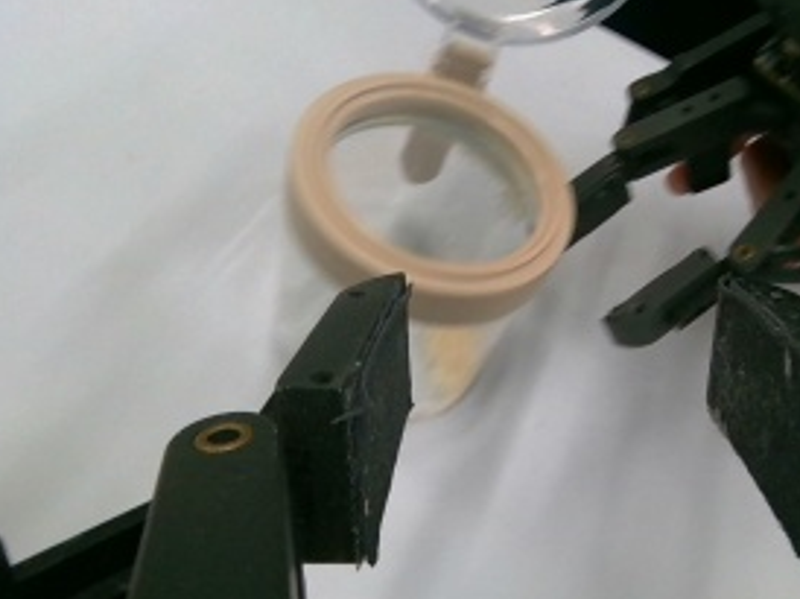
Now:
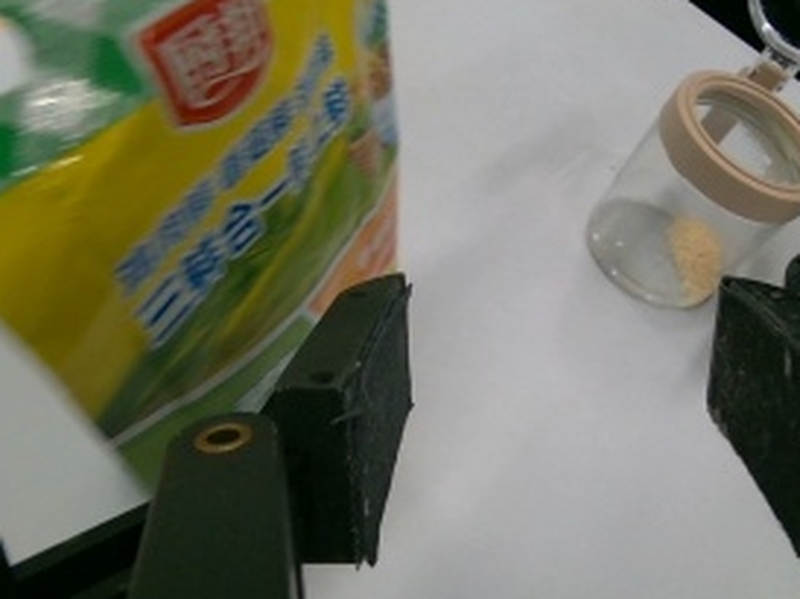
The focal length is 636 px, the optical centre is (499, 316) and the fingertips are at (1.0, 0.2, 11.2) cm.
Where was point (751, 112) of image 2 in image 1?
[460, 125]
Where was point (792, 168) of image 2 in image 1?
[527, 202]
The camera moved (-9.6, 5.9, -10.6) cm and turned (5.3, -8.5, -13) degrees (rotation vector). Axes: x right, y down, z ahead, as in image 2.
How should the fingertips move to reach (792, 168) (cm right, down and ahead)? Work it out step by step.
Match in image 1: (527, 202)
Lens distortion: small
With the camera's turn undone = (527, 202) rotated by (-5.3, 8.5, 13) degrees = (640, 280)
Shift in x = 640 - 792 = -152 px
Pixels from centre = 640 - 499 = 141 px
Depth = (focal length × move right - pixels from centre × move ahead) / shift = (636 × (-9.6) - 141 × (-10.6)) / (-152) = (-6105.6 - (-1494.6)) / (-152) = -4611 / (-152) = 30.3 cm
Right of the camera = (x - centre x) × depth / focal length = (792 - 499) × 30.3 / 636 = 14.0 cm
Down from the camera = (y - centre y) × depth / focal length = (168 - 316) × 30.3 / 636 = -7.1 cm
Offset = (right, down, depth) - fingertips = (14.0, -7.1, 30.3) - (1.0, 0.2, 11.2) = (13.0, -7.3, 19.1) cm
Between the fingers? no
